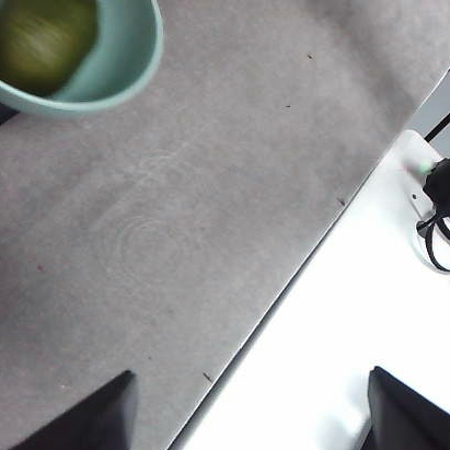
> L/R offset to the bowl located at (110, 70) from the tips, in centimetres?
Should be 10.5 cm to the left.
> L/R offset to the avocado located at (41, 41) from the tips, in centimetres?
Should be 13.7 cm to the left.
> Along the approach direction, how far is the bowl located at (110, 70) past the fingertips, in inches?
Close to 11.0 in.
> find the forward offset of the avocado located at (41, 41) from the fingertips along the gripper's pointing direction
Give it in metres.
About 0.242 m.
